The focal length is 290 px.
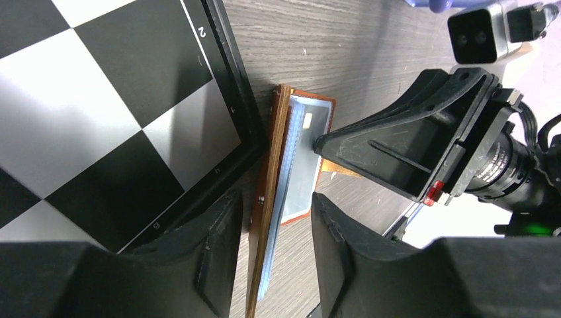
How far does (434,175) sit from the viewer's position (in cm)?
19.9

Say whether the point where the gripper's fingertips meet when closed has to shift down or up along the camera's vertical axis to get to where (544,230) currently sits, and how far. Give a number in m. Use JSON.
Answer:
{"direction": "down", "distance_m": 0.041}

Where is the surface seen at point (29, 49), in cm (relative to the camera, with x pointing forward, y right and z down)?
(7.2, -6.4, -2.8)

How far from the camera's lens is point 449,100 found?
7.29 inches

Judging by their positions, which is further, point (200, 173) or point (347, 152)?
point (347, 152)

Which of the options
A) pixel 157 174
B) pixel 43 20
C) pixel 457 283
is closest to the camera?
pixel 457 283

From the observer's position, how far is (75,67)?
3.15 inches

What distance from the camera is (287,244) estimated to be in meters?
0.25

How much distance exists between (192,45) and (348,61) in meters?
0.16

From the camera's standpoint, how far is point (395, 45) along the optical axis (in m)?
0.30

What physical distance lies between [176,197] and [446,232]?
81.7cm

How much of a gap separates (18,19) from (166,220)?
0.08 metres

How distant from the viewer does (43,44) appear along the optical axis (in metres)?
0.07

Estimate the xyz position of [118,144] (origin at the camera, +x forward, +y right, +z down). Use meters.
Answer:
(0.096, -0.055, -0.005)

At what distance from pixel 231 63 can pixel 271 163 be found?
5.4 centimetres

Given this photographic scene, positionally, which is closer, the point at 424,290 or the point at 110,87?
the point at 424,290

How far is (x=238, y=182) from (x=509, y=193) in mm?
215

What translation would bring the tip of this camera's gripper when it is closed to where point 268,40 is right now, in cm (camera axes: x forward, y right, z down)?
(1.2, -0.4, -8.6)

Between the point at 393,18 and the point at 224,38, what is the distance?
9.02 inches

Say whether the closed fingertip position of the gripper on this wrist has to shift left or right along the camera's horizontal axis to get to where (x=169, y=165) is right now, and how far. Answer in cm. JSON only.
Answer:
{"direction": "left", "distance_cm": 4.1}

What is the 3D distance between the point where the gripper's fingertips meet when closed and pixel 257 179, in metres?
0.04

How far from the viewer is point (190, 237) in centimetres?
8.3

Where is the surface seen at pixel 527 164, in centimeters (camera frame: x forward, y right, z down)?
(22.1, 19.4, 0.4)

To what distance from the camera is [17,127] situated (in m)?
0.07

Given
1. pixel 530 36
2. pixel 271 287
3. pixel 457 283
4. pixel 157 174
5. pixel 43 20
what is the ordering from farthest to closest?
1. pixel 271 287
2. pixel 530 36
3. pixel 157 174
4. pixel 43 20
5. pixel 457 283

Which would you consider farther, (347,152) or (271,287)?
(271,287)

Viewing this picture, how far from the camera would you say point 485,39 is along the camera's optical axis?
8.42 inches
